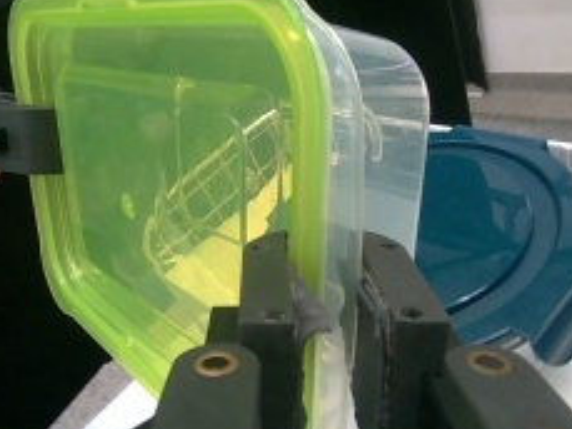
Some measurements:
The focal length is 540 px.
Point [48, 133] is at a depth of 200 mm.
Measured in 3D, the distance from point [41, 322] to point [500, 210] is 1237 mm.
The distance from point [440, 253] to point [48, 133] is 163 mm.
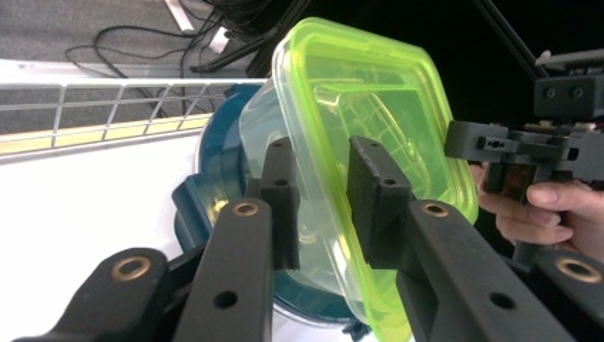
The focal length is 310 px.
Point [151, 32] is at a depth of 1459 mm.
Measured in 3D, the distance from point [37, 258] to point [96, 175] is 50 mm.
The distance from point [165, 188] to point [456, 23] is 1248 mm.
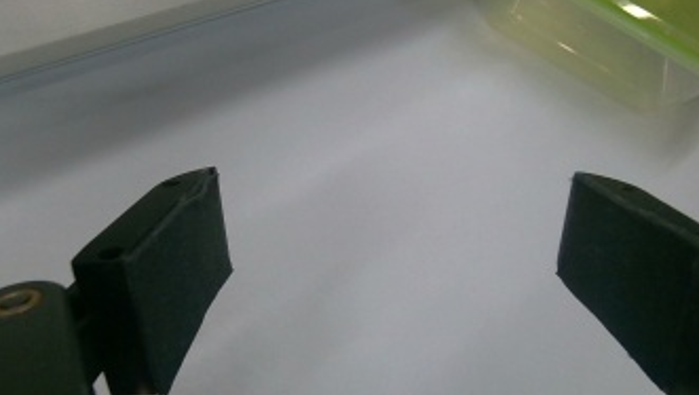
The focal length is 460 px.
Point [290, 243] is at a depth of 178 mm.
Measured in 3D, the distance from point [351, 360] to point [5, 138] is 148 mm.
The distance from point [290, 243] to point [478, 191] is 94 mm.
